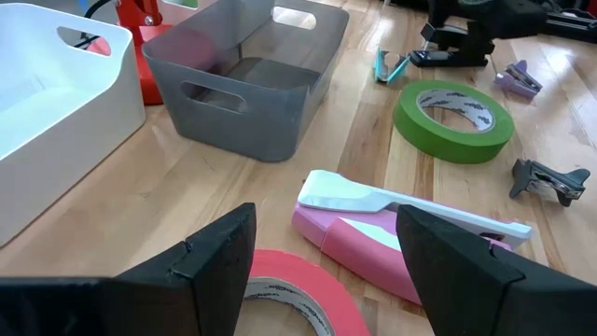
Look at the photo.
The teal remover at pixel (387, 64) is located 0.388 m from the end effector's fingertips.
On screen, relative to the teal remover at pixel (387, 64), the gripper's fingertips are lower.
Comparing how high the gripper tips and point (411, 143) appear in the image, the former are lower.
